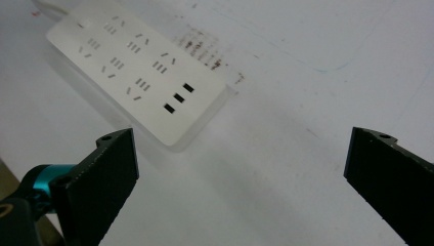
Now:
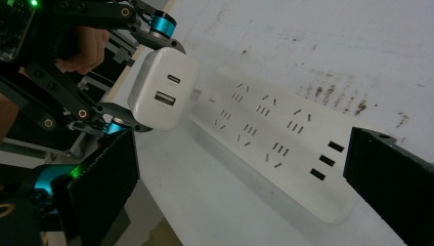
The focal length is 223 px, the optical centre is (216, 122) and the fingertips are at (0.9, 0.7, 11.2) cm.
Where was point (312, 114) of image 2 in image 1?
[177, 59]
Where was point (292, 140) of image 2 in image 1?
[154, 78]
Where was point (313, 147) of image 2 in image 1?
[171, 86]
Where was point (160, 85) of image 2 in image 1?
out of view
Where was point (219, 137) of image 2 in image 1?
[82, 65]
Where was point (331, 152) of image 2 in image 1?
[183, 91]
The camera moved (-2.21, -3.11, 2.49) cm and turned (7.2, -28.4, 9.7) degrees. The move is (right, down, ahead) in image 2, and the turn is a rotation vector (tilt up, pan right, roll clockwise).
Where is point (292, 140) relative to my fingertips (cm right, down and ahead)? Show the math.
Match in image 1: (154, 78)
Lens distortion: small
With the camera's turn undone = (154, 78) rotated by (-7.2, 28.4, -9.7) degrees = (263, 109)
Parallax in y = 109 - 140 = -31 px
Pixels from centre = 109 - 122 = -13 px
Depth = (focal length * move down - pixels from centre * move ahead) / parallax = (223 * (-3.11) - (-13) * 2.49) / (-31) = (-693.53 - (-32.37)) / (-31) = -661.16 / (-31) = 21.3 cm
Right of the camera = (x - centre x) * depth / focal length = (292 - 216) * 21.3 / 223 = 7.3 cm
Down from the camera = (y - centre y) * depth / focal length = (140 - 122) * 21.3 / 223 = 1.7 cm
Offset = (right, down, depth) - fingertips = (7.3, 1.7, 21.3) - (0.9, 0.7, 11.2) = (6.4, 1.0, 10.1) cm
If I closed now, would that point be between the fingertips? no
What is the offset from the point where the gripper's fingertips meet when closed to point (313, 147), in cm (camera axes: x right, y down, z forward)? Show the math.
Match in image 1: (171, 86)
Lens distortion: small
With the camera's turn undone = (171, 86) rotated by (-7.2, 28.4, -9.7) degrees = (280, 113)
Parallax in y = 113 - 147 = -34 px
Pixels from centre = 113 - 122 = -9 px
Depth = (focal length * move down - pixels from centre * move ahead) / parallax = (223 * (-3.11) - (-9) * 2.49) / (-34) = (-693.53 - (-22.41)) / (-34) = -671.12 / (-34) = 19.7 cm
Right of the camera = (x - centre x) * depth / focal length = (313 - 216) * 19.7 / 223 = 8.6 cm
Down from the camera = (y - centre y) * depth / focal length = (147 - 122) * 19.7 / 223 = 2.2 cm
Offset = (right, down, depth) - fingertips = (8.6, 2.2, 19.7) - (0.9, 0.7, 11.2) = (7.7, 1.5, 8.5) cm
If I closed now, would that point be between the fingertips? no
